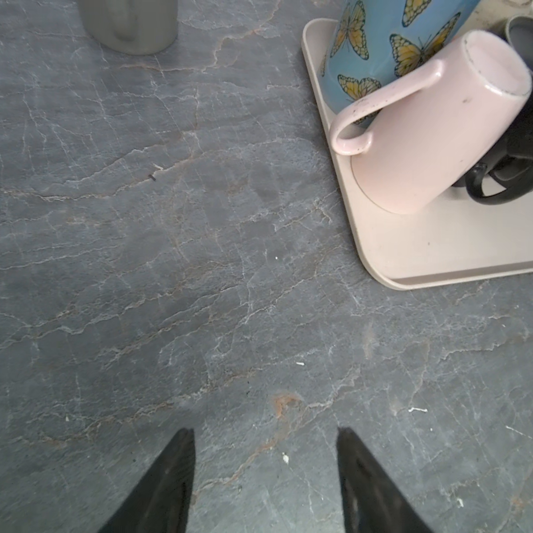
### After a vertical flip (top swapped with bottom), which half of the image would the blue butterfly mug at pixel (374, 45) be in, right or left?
Right.

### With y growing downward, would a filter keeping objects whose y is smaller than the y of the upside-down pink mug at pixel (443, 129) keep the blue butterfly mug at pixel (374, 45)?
Yes.

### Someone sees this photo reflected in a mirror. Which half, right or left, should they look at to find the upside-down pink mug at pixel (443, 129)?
Left.

